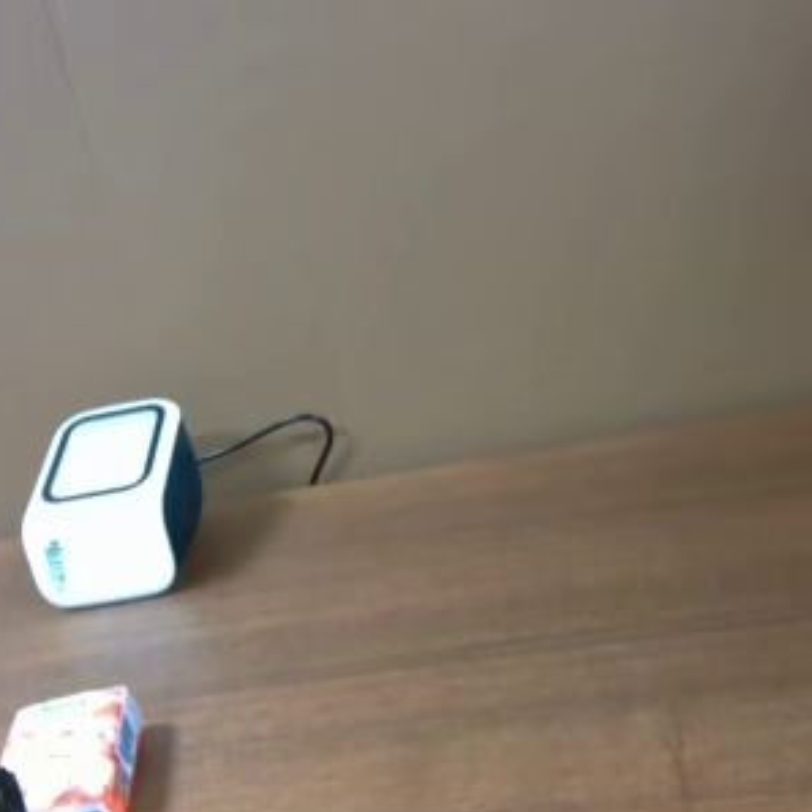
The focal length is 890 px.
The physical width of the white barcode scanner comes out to 4 inches.
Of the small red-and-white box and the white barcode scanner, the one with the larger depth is the white barcode scanner.
